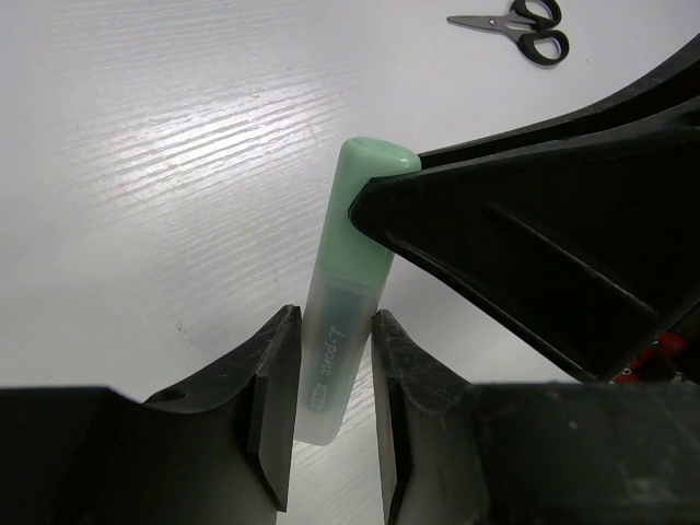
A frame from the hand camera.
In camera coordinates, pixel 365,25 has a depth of 26.0 cm.
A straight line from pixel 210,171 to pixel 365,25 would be 13.8 cm long.
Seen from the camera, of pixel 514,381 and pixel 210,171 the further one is pixel 514,381.
